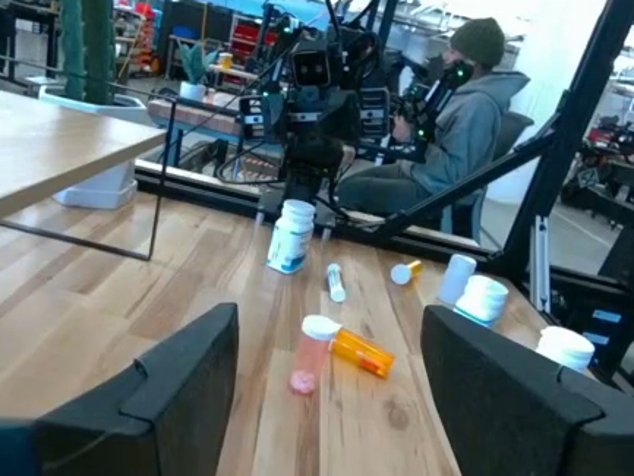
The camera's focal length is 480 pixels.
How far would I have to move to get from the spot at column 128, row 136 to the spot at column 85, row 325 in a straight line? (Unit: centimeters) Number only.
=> 17
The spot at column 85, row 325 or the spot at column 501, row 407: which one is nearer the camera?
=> spot at column 501, row 407
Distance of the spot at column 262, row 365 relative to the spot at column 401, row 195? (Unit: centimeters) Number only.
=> 160
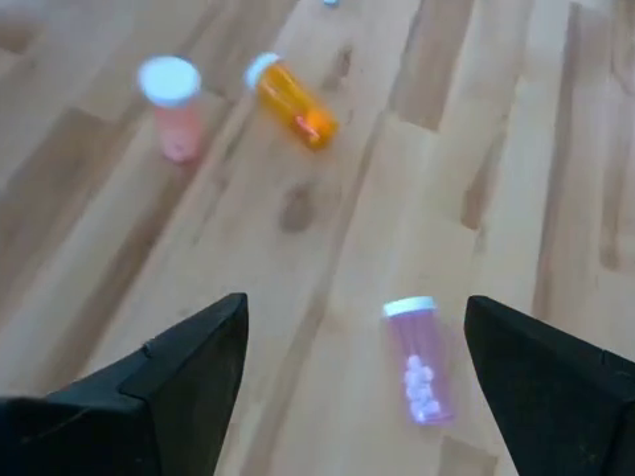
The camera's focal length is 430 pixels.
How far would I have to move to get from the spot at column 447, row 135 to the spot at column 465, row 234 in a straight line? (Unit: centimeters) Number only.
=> 8
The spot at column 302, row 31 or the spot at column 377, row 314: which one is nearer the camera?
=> spot at column 377, row 314
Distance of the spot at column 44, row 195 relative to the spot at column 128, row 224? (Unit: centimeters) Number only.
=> 5
